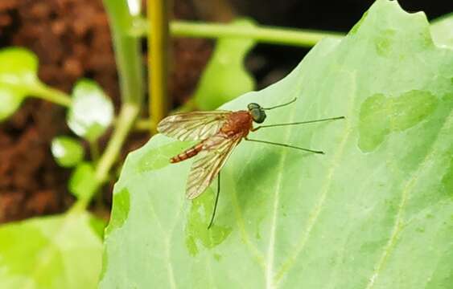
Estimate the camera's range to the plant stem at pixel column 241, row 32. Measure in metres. The depth is 0.12 metres.
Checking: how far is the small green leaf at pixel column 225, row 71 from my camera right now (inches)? It's about 5 inches away.
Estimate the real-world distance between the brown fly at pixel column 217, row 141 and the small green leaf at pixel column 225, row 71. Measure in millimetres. They're about 51 millimetres apart.
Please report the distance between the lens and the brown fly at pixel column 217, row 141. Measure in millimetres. Close to 85 millimetres.
